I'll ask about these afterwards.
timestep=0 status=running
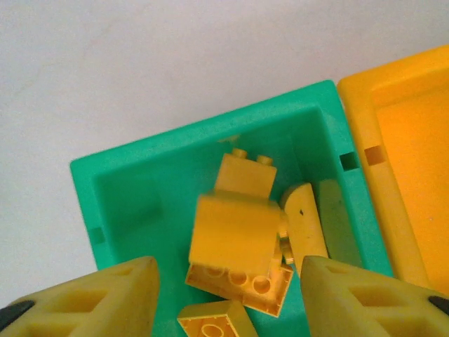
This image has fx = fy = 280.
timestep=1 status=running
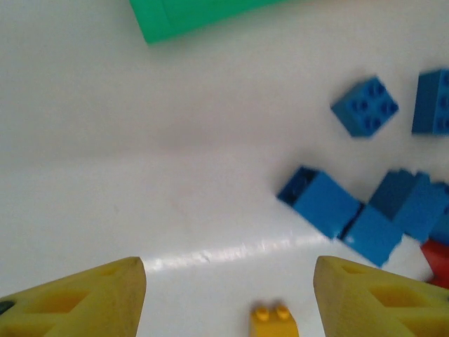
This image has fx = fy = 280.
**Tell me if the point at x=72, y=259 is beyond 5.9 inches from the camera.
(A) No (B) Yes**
(B)

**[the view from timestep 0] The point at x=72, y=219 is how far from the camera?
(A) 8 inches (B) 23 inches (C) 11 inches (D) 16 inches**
(A)

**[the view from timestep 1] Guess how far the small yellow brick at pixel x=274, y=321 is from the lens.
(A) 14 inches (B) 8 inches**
(B)

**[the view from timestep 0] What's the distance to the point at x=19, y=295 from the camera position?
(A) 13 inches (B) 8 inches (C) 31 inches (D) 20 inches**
(B)

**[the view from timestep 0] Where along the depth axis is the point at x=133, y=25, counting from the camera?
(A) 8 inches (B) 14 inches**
(A)

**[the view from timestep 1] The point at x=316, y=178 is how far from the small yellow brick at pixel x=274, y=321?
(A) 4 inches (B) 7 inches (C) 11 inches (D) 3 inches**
(A)

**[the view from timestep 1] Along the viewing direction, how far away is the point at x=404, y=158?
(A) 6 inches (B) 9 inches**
(B)

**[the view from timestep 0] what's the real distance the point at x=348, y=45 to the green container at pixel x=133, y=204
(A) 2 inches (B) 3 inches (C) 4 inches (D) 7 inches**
(D)

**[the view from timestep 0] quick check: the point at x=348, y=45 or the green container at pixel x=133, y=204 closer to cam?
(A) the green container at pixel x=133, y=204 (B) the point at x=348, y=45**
(A)

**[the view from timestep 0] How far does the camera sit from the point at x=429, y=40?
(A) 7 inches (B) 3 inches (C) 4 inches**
(A)

